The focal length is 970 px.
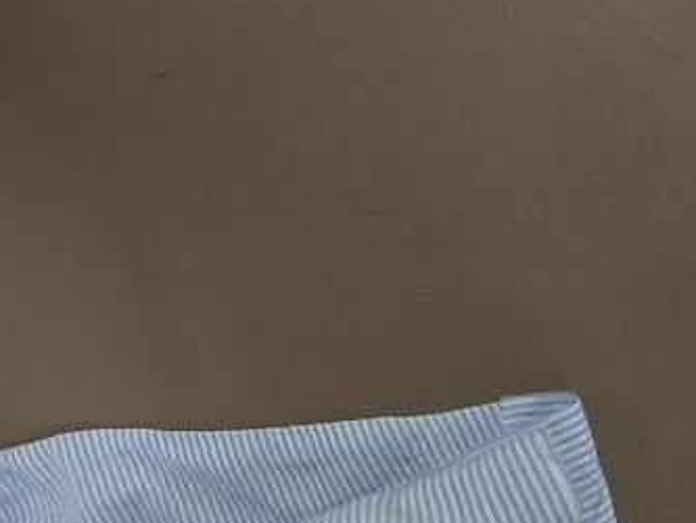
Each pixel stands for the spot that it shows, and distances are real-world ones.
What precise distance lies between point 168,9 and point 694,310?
0.186 metres

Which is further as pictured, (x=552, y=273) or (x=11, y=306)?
(x=11, y=306)

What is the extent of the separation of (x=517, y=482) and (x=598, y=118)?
107mm

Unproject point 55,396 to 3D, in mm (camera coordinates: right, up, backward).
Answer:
(-95, -44, -307)

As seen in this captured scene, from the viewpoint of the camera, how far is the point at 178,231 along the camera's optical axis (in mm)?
306

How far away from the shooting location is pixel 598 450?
27.3 centimetres

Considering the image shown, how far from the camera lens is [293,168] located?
30.1cm

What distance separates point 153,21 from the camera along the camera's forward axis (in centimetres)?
31.6

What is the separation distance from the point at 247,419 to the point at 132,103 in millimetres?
110

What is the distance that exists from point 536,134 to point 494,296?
4.9 centimetres

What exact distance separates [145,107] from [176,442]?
0.357ft

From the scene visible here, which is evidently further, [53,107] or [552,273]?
[53,107]

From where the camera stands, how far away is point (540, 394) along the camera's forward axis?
27.3cm

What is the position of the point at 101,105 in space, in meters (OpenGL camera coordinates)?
(-0.082, 0.052, -0.316)

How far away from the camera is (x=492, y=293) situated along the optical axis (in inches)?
11.21

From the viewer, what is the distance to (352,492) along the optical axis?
282 mm

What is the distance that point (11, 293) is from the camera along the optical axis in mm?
314

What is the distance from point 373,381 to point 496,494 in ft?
0.180

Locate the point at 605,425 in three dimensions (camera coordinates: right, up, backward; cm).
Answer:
(7.1, -4.6, -27.3)

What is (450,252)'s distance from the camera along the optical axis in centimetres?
28.9

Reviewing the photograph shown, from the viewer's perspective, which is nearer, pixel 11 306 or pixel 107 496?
pixel 107 496
